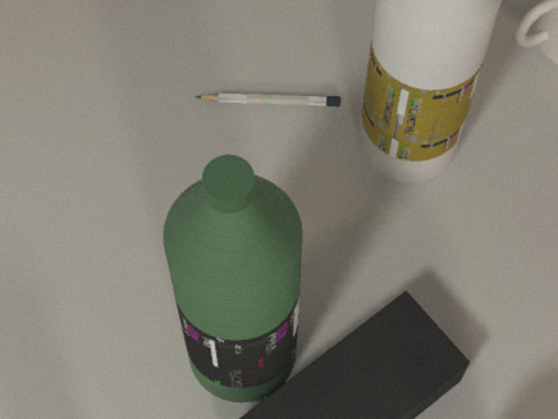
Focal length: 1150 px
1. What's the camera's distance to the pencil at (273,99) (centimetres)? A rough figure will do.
In camera coordinates, the pencil at (273,99) has a depth of 103 cm.
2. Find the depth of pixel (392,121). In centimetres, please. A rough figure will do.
From the viewpoint of this photo, pixel (392,121) is 92 cm away.
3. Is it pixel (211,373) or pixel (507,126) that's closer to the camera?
Of pixel (507,126) and pixel (211,373), the one nearer the lens is pixel (211,373).
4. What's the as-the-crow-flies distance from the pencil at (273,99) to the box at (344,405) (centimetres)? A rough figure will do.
Between the pencil at (273,99) and the box at (344,405), the distance is 30 cm.
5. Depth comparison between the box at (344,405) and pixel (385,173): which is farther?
Checking the box at (344,405) against pixel (385,173), the farther from the camera turns out to be pixel (385,173).
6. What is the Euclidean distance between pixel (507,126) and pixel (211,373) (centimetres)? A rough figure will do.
Pixel (507,126) and pixel (211,373) are 36 cm apart.
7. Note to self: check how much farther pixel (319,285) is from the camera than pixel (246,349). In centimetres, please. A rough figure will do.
The additional distance from the camera to pixel (319,285), beyond pixel (246,349), is 16 cm.
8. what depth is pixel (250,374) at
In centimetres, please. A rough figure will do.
The image puts pixel (250,374) at a depth of 85 cm.
